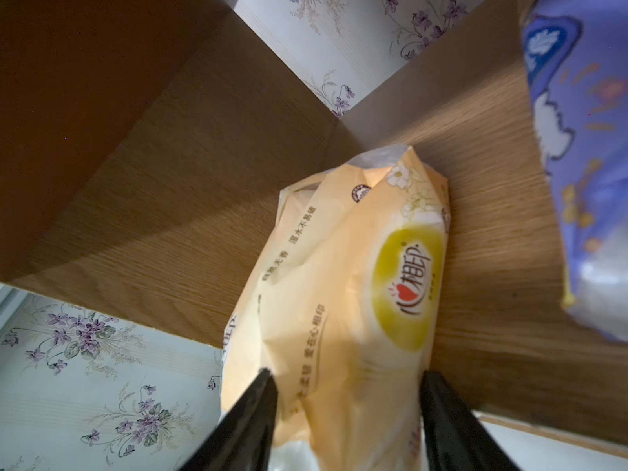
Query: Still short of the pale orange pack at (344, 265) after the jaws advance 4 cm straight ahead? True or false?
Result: False
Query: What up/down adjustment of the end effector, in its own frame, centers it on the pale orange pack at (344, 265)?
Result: Up 3.6 cm
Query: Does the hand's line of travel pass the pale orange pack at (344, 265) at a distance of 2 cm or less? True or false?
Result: False
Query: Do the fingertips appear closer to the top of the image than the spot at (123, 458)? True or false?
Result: True
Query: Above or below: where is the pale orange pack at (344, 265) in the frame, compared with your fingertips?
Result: Above
